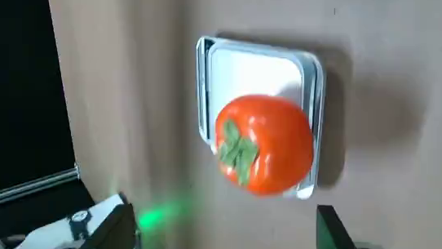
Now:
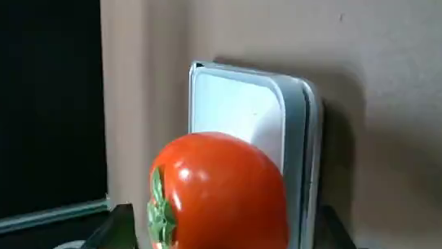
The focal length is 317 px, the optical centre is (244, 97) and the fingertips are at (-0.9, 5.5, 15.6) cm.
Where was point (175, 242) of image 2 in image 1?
[257, 159]
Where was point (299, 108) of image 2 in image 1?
[311, 74]
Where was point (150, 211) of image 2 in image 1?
[220, 150]
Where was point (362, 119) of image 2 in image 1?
[351, 78]
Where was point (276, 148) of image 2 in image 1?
[297, 101]
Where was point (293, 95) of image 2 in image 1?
[307, 65]
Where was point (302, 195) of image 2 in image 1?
[313, 130]
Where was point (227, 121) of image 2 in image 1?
[250, 84]
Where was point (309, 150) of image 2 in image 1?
[317, 101]
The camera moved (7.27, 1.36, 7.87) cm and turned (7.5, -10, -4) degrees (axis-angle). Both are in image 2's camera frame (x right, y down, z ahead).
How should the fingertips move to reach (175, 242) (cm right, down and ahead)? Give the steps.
In image 1: (257, 159)
Lens distortion: small
Without the rotation = (257, 159) rotated by (-7.5, 10, 4) degrees = (309, 208)
Disparity in x = 309 - 175 = 134 px
Pixels from centre = 309 - 244 = 65 px
Depth = (focal length * move right - pixels from centre * move ahead) / disparity = (317 * 7.27 - 65 * 7.87) / 134 = (2304.59 - 511.55) / 134 = 1793.04 / 134 = 13.4 cm
Right of the camera = (x - centre x) * depth / focal length = (175 - 244) * 13.4 / 317 = -2.9 cm
Down from the camera = (y - centre y) * depth / focal length = (242 - 97) * 13.4 / 317 = 6.1 cm
From the fingertips = (right, down, depth) - fingertips = (-2.9, 6.1, 13.4) - (-0.9, 5.5, 15.6) = (-2.0, 0.6, -2.2) cm
Between the fingers? maybe
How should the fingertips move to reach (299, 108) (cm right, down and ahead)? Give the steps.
In image 1: (311, 74)
Lens distortion: small
Without the rotation = (311, 74) rotated by (-7.5, 10, 4) degrees = (372, 123)
Disparity in x = 372 - 299 = 73 px
Pixels from centre = 372 - 244 = 128 px
Depth = (focal length * move right - pixels from centre * move ahead) / disparity = (317 * 7.27 - 128 * 7.87) / 73 = (2304.59 - 1007.36) / 73 = 1297.23 / 73 = 17.8 cm
Right of the camera = (x - centre x) * depth / focal length = (299 - 244) * 17.8 / 317 = 3.1 cm
Down from the camera = (y - centre y) * depth / focal length = (108 - 97) * 17.8 / 317 = 0.6 cm
From the fingertips = (right, down, depth) - fingertips = (3.1, 0.6, 17.8) - (-0.9, 5.5, 15.6) = (4.0, -4.9, 2.2) cm
Between the fingers? no
